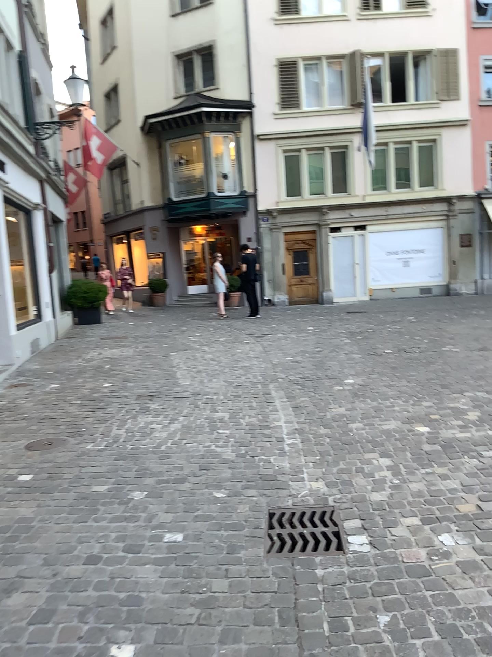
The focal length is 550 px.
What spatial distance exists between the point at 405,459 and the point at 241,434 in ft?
4.40

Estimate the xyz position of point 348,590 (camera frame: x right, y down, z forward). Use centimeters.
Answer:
(42, 108, 220)

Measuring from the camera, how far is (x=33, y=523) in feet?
9.53

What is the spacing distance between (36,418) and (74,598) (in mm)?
2900

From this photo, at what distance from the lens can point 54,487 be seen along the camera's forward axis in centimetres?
337

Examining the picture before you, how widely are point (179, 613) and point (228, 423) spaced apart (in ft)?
8.24

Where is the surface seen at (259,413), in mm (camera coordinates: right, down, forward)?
(124, 817, 4867)

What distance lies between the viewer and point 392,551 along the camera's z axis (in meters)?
2.46

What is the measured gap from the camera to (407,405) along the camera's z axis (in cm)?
474

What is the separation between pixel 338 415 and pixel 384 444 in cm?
81

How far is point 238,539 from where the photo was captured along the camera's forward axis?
269 centimetres

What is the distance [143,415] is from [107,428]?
1.37 feet

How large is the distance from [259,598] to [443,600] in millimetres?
711

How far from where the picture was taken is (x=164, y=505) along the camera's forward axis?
3076 mm

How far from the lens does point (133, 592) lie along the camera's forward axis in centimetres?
226

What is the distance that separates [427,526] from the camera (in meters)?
2.65

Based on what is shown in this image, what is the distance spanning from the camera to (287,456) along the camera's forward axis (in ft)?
12.4

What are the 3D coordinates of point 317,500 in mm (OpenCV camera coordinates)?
(410, 1007, 3076)
